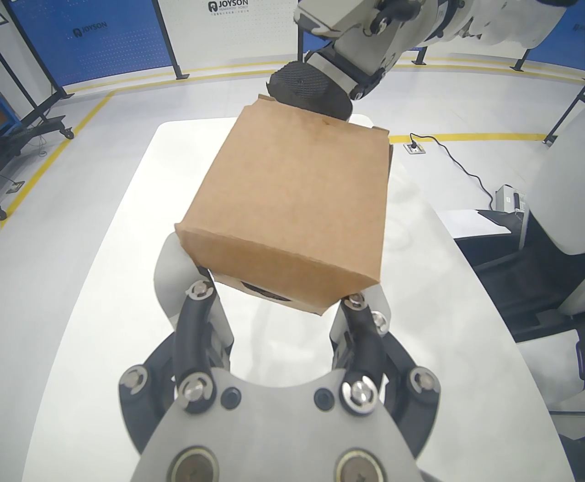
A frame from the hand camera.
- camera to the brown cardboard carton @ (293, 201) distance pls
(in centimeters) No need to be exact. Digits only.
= 9
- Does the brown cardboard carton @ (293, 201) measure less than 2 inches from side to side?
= nope
